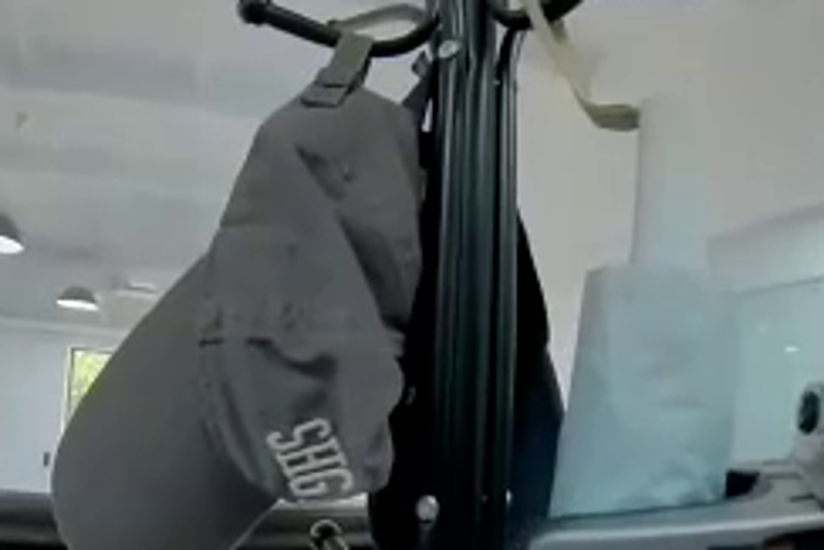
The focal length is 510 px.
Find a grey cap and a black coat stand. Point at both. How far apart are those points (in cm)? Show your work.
Grey cap: at (258, 372), depth ~ 18.2 cm
Black coat stand: at (460, 150), depth ~ 25.9 cm
Difference in the image plane ~ 13.9 cm
Depth difference = 25.9 - 18.2 = 7.7 cm
Straight-line distance = sqrt(difference in the image plane**2 + depth difference**2) = sqrt(13.9**2 + 7.7**2) = 15.9 cm
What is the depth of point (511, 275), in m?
0.270
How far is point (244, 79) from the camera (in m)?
3.603
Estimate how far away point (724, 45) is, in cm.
258.3
